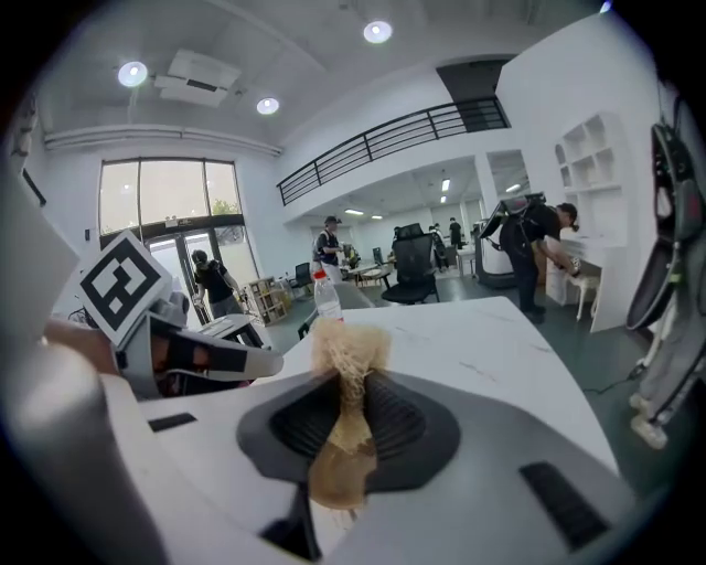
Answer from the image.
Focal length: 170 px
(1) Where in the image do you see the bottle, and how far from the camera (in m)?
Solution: (327, 296), 0.44 meters
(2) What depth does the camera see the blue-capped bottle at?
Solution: I don't see a blue-capped bottle.
